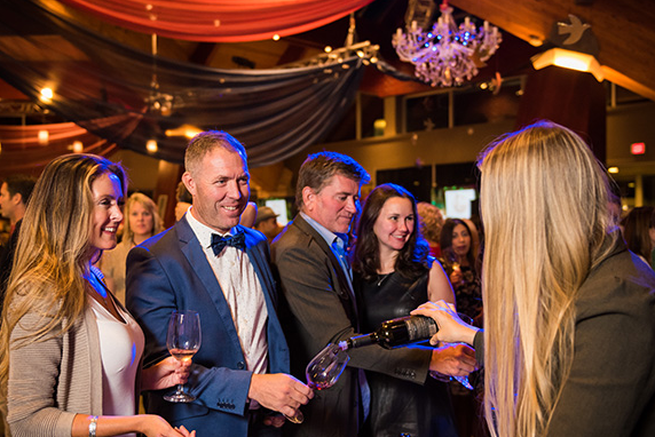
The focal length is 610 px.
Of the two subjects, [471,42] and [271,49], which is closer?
[471,42]

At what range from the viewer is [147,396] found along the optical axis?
85.3 inches

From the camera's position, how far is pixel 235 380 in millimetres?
1778

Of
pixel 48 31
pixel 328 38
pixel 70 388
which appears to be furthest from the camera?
pixel 328 38

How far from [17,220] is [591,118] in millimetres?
3684

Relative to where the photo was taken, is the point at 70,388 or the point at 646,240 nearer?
the point at 70,388

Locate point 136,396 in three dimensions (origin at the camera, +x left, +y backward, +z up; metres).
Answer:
(0.57, -1.80, -0.54)

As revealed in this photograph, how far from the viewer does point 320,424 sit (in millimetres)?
2129

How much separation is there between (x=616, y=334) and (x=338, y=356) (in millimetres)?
946

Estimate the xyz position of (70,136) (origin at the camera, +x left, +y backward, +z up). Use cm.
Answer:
(253, -597, 81)

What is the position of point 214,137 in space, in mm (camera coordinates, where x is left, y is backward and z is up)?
(379, -2038, 270)

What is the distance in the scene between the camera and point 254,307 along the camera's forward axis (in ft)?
6.73

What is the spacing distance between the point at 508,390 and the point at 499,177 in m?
0.41

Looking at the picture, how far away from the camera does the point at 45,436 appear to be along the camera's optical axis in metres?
1.46

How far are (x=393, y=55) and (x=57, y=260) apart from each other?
8.89 metres

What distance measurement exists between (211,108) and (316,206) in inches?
59.9

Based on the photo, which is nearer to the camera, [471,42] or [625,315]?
[625,315]

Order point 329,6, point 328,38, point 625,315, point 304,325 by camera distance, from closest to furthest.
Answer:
point 625,315 → point 304,325 → point 329,6 → point 328,38

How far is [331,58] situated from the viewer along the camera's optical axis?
16.7 ft

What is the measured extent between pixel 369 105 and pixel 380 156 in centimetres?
132

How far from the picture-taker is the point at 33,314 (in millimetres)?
1528

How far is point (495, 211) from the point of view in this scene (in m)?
1.17

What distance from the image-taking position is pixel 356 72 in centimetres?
438
